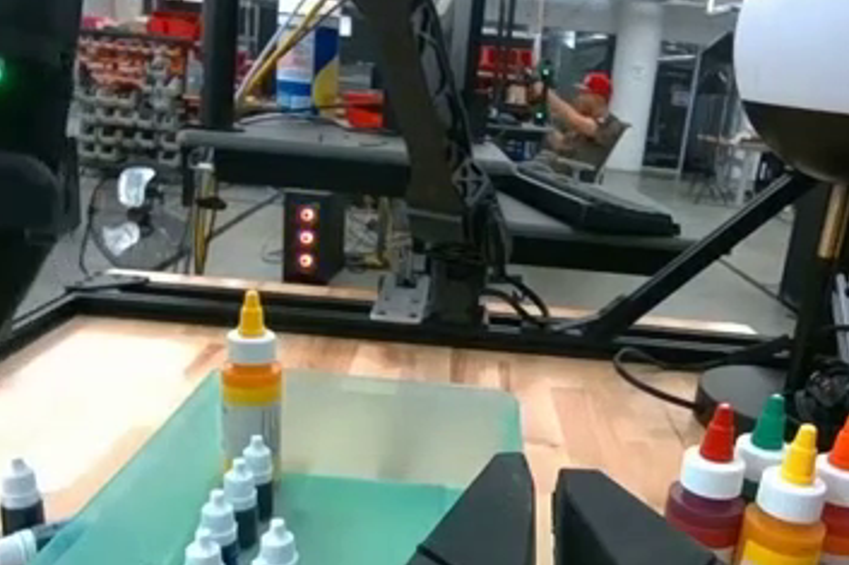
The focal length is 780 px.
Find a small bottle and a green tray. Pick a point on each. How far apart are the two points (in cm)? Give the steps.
Small bottle: pixel (780, 527), depth ≈ 35.7 cm
Green tray: pixel (390, 443), depth ≈ 58.8 cm
Offset across the image ≈ 20.6 cm
Depth offset = 58.8 - 35.7 = 23.1 cm
Total distance = √(offset across the image² + depth offset²) = √(20.6² + 23.1²) = 31.0 cm
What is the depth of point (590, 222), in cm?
182.9
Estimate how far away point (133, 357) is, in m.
0.757
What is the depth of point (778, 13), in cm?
64.5
